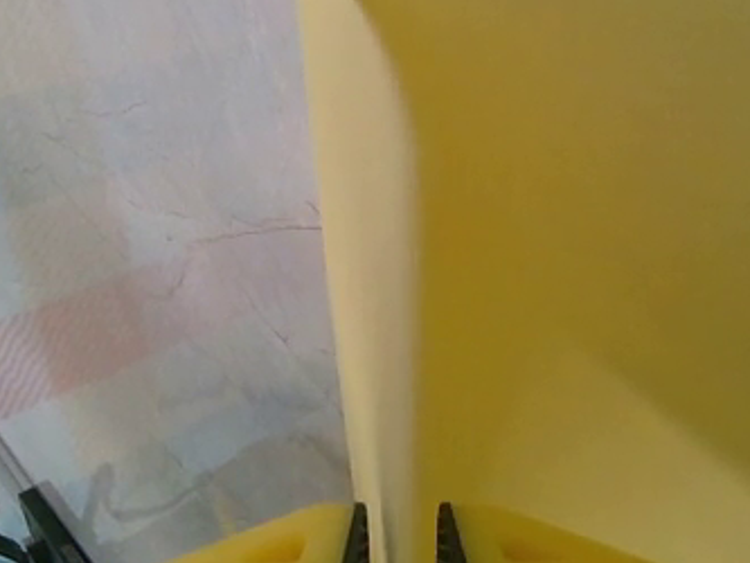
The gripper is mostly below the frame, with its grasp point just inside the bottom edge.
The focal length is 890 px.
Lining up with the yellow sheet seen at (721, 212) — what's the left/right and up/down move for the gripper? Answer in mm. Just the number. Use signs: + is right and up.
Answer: [+32, +34]
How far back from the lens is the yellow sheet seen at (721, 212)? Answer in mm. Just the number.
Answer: 87
